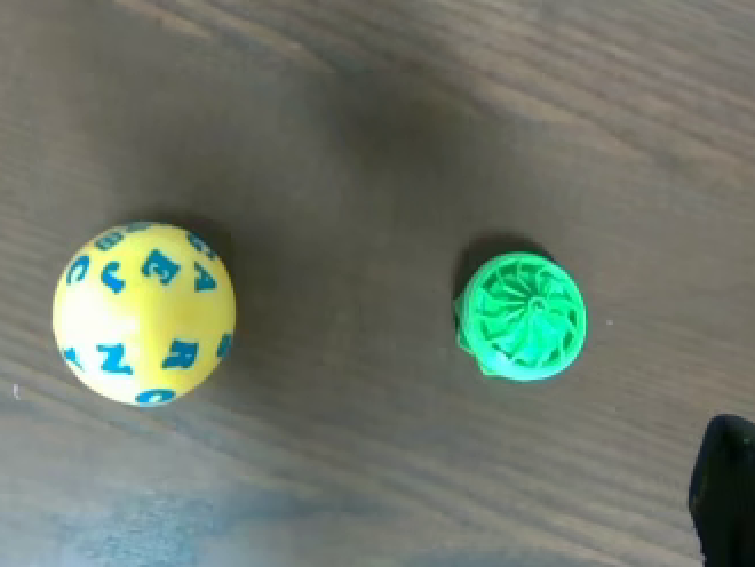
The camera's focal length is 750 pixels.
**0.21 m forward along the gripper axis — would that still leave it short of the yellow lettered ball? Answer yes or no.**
No

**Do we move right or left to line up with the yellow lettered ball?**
left

